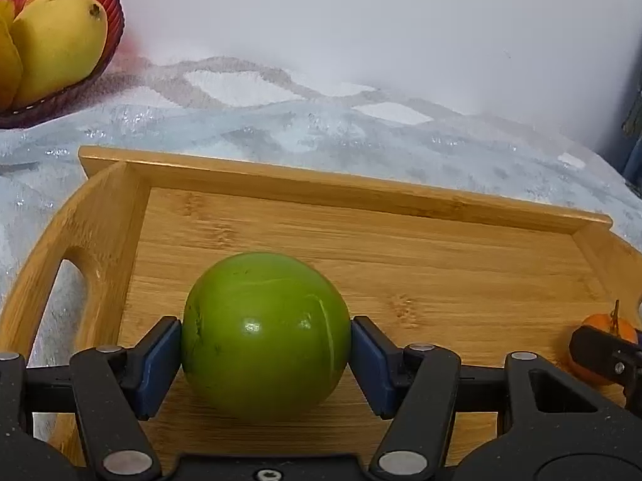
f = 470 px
Question: Sharing only one half of the picture, right or left, which half would mostly leave out the wooden tray at 485,278?
Answer: left

Question: Would turning the camera to the left make the wooden tray at 485,278 drift toward the edge of the frame?
Answer: yes

